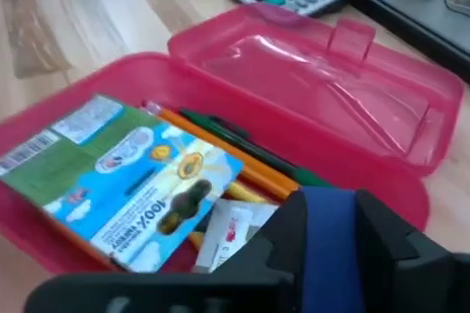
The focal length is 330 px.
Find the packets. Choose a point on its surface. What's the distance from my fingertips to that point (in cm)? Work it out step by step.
Where the fingertips would meet: at (316, 204), depth ≈ 10.9 cm
Packets: at (133, 182), depth ≈ 15.7 cm
Ahead = object depth − fingertip depth = 15.7 − 10.9 = 4.8 cm
Right of the fingertips ≈ -8.3 cm
Down from the fingertips ≈ -0.2 cm
Total distance = √(ahead² + right² + down²) = √(4.8² + (-8.3)² + (-0.2)²) = 9.6 cm
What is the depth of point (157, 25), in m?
0.336
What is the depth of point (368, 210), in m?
0.087
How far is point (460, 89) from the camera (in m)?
0.266
